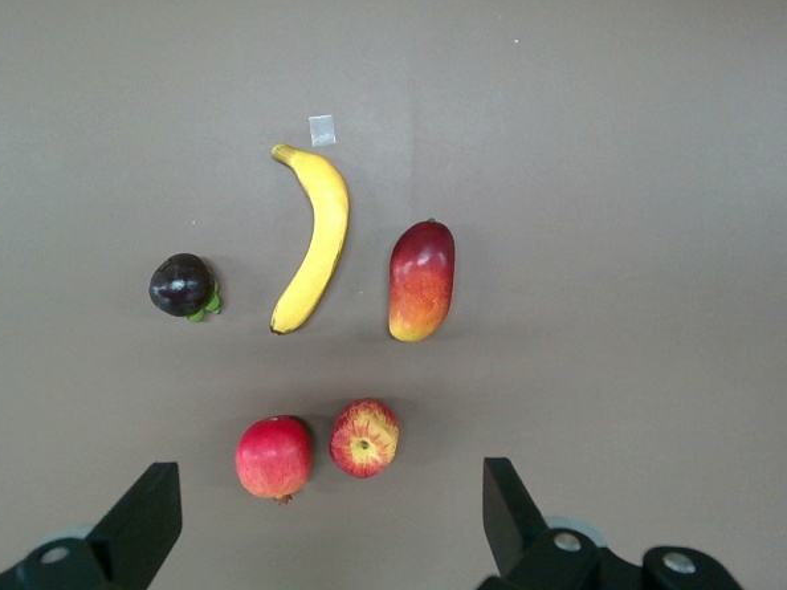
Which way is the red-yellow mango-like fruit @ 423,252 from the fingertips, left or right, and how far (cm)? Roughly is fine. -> Right: 6 cm
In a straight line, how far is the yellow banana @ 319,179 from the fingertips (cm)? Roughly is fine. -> 37 cm
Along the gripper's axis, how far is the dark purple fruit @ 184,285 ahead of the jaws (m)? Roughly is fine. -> 0.33 m
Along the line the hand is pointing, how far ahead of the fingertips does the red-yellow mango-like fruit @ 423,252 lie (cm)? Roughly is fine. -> 32 cm
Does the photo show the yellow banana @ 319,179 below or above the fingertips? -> Above
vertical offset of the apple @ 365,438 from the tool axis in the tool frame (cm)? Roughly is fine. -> Down: 12 cm
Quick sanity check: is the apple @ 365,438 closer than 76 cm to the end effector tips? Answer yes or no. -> Yes
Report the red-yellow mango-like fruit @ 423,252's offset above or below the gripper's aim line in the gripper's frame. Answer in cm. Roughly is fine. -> Up: 6 cm
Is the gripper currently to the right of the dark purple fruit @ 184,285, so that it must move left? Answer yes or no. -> Yes
